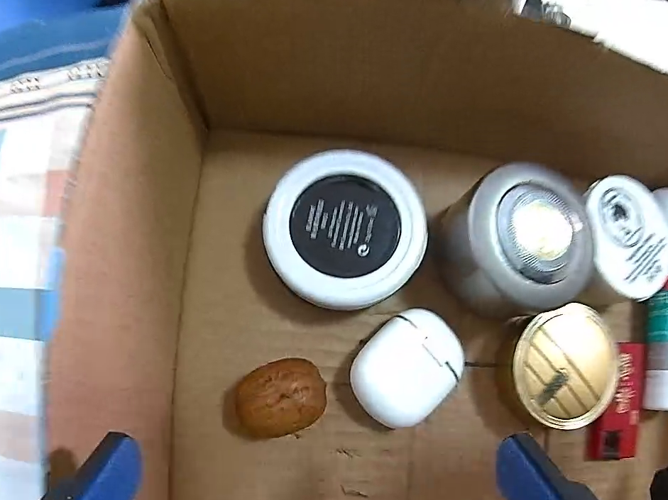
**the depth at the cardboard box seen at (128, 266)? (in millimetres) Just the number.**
143

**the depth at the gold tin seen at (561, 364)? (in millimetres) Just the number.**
182

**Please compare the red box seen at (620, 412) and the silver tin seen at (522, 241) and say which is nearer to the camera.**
silver tin

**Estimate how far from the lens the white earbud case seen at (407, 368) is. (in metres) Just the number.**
0.184

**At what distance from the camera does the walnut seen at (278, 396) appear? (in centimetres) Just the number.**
17.3

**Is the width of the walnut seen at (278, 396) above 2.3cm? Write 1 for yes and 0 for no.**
1

